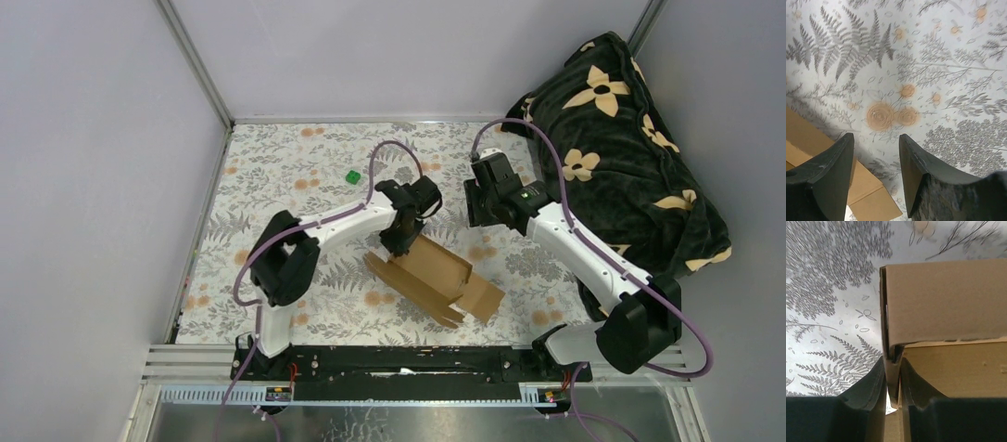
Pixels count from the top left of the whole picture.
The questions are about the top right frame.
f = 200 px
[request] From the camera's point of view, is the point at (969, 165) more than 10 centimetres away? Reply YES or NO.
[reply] YES.
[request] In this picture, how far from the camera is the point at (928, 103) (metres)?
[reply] 0.307 metres.
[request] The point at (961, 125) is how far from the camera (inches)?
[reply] 12.6 inches.
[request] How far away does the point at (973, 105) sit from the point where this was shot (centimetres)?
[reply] 31.5 centimetres.
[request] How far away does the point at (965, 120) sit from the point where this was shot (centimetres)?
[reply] 31.9 centimetres.
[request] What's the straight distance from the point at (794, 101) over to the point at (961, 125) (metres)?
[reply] 0.258 metres.
